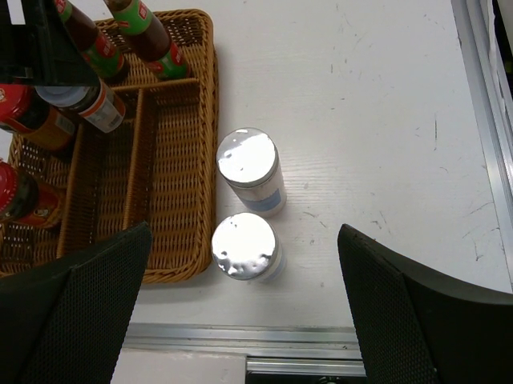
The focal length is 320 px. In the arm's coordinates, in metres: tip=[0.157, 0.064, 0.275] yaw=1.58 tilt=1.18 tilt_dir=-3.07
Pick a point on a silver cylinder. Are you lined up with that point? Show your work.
Silver cylinder: at (246, 247)
Going straight down, the gripper lands at: (270, 257)
Error right in the picture ~ -0.020 m
Error up in the picture ~ 0.008 m
Picture right, in the arm's axes = (cos(yaw), sin(yaw)) = (cos(1.58), sin(1.58)) = (-0.009, 1.000)
Picture up, in the arm's axes = (-sin(yaw), cos(yaw)) = (-1.000, -0.009)
Move = error right * picture right + error up * picture up = -0.020 * (-0.009, 1.000) + 0.008 * (-1.000, -0.009) = (-0.008, -0.020) m
New position = tip + move = (0.157, 0.064) + (-0.008, -0.020) = (0.149, 0.044) m
Length of the move = sqrt((-0.008)**2 + (-0.020)**2) = 0.022 m
Lined up (within 0.02 m)? 0.022 >= 0.02, so no
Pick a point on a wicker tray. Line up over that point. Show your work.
Wicker tray: at (148, 171)
Going straight down, the gripper lands at: (270, 257)
Error right in the picture ~ -0.188 m
Error up in the picture ~ 0.135 m
Picture right, in the arm's axes = (cos(yaw), sin(yaw)) = (cos(1.58), sin(1.58)) = (-0.009, 1.000)
Picture up, in the arm's axes = (-sin(yaw), cos(yaw)) = (-1.000, -0.009)
Move = error right * picture right + error up * picture up = -0.188 * (-0.009, 1.000) + 0.135 * (-1.000, -0.009) = (-0.133, -0.189) m
New position = tip + move = (0.157, 0.064) + (-0.133, -0.189) = (0.024, -0.125) m
Length of the move = sqrt((-0.133)**2 + (-0.189)**2) = 0.231 m
Lined up before moving (within 0.02 m)? 0.231 >= 0.02, so no
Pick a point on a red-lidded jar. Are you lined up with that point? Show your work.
Red-lidded jar: at (33, 203)
Going straight down, the gripper lands at: (270, 257)
Error right in the picture ~ -0.280 m
Error up in the picture ~ 0.067 m
Picture right, in the arm's axes = (cos(yaw), sin(yaw)) = (cos(1.58), sin(1.58)) = (-0.009, 1.000)
Picture up, in the arm's axes = (-sin(yaw), cos(yaw)) = (-1.000, -0.009)
Move = error right * picture right + error up * picture up = -0.280 * (-0.009, 1.000) + 0.067 * (-1.000, -0.009) = (-0.064, -0.281) m
New position = tip + move = (0.157, 0.064) + (-0.064, -0.281) = (0.093, -0.217) m
Length of the move = sqrt((-0.064)**2 + (-0.281)**2) = 0.288 m
Lined up (within 0.02 m)? 0.288 >= 0.02, so no
